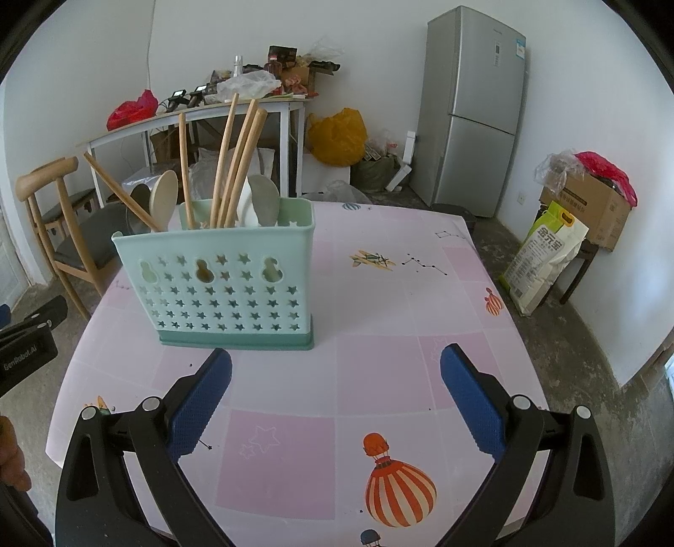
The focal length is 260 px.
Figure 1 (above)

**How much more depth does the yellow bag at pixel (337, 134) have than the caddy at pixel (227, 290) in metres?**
1.333 m

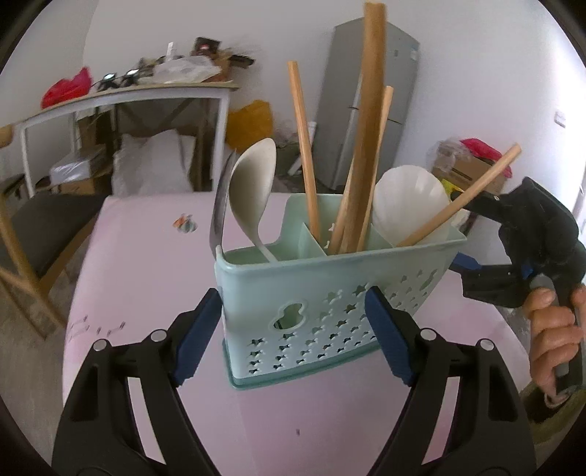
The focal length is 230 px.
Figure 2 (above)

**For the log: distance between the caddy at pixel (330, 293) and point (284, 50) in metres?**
2.222 m

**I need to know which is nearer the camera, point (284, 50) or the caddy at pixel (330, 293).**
The caddy at pixel (330, 293)

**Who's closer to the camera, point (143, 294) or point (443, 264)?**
Point (443, 264)

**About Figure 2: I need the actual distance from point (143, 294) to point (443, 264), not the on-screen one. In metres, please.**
0.295 m

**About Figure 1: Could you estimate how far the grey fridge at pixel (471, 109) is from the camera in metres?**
1.274 m

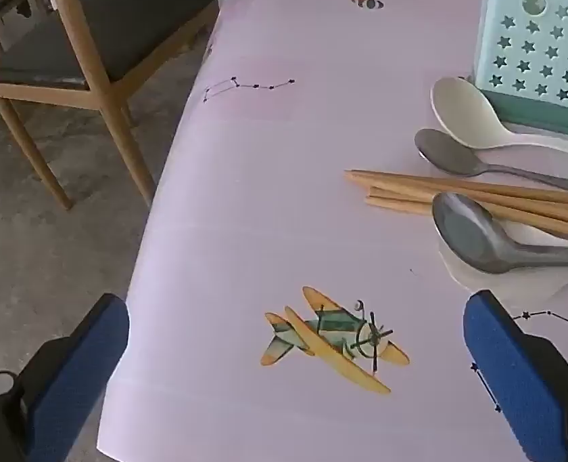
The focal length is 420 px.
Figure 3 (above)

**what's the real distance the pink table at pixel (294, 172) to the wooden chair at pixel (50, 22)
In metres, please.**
0.763 m

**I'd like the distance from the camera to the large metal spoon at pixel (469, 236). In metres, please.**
0.199 m

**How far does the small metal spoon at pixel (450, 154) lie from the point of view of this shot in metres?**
0.253 m

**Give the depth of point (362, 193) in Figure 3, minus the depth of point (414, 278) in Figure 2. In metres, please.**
0.116 m

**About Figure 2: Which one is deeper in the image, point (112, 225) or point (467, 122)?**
Point (467, 122)

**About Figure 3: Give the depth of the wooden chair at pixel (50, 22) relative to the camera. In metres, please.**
0.692 m

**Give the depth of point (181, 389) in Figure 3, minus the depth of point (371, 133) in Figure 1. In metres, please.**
-1.719 m

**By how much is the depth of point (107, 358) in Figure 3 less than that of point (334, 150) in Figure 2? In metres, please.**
1.704 m

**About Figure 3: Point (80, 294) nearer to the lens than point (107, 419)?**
No

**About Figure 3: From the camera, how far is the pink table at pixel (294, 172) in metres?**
0.270 m

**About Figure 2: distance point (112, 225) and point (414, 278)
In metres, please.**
0.414 m

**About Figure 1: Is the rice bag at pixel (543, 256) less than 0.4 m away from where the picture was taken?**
No

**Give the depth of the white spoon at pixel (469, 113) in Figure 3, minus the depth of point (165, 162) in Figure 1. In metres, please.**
-1.033 m

